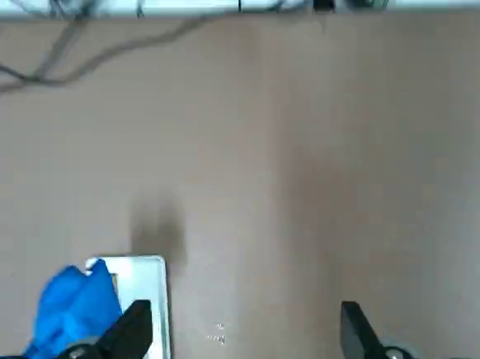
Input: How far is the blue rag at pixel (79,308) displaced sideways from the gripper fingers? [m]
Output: About 0.163m to the left, I think.
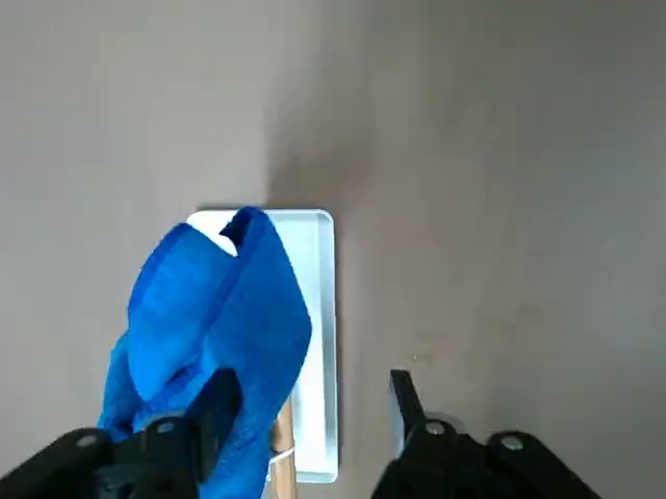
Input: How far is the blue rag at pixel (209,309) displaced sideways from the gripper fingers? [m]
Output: About 0.039m to the left, I think.
